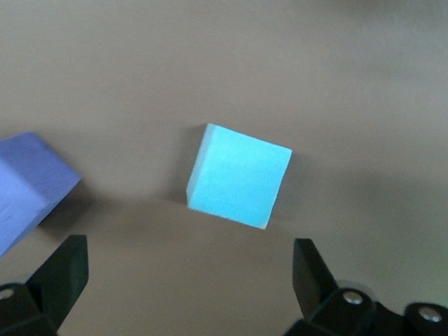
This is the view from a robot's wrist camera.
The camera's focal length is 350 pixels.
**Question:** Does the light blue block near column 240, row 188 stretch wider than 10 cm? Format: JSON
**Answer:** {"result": false}

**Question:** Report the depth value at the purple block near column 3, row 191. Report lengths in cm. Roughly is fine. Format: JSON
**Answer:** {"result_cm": 24}

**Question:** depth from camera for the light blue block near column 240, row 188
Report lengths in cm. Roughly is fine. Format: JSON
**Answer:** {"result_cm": 24}

